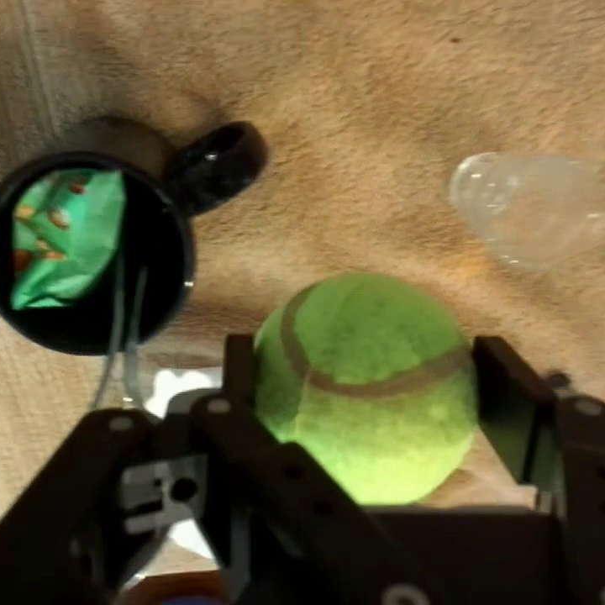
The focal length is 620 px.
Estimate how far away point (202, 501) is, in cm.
12.0
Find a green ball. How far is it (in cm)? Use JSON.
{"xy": [370, 412], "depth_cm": 13.9}
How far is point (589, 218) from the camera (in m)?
0.336
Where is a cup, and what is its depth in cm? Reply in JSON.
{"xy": [525, 207], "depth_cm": 33.0}
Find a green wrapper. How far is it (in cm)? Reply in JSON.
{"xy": [67, 240], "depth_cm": 24.3}
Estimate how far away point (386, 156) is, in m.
0.314
